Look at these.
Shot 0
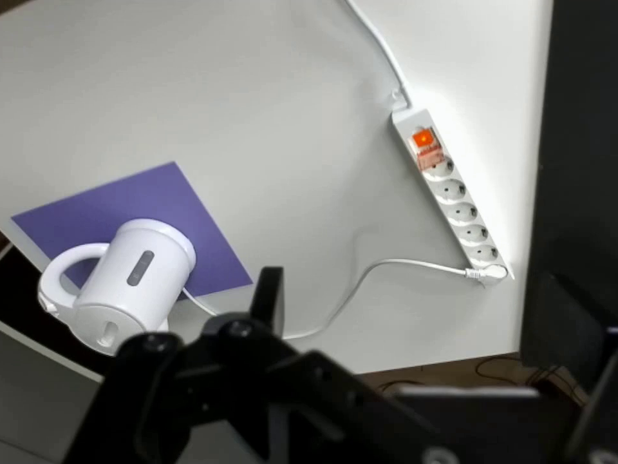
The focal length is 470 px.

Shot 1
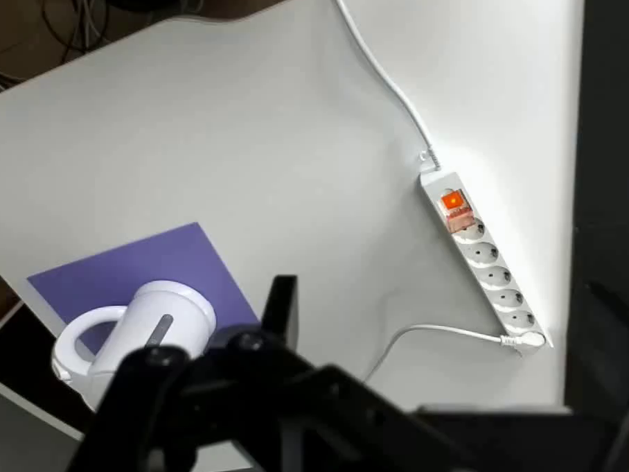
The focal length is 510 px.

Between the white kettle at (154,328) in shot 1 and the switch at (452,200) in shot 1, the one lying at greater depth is the white kettle.
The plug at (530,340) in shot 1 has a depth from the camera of 70.6 centimeters.
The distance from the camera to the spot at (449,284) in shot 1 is 72.6 centimeters.
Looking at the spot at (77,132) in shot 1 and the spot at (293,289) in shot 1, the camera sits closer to the spot at (293,289) in shot 1.
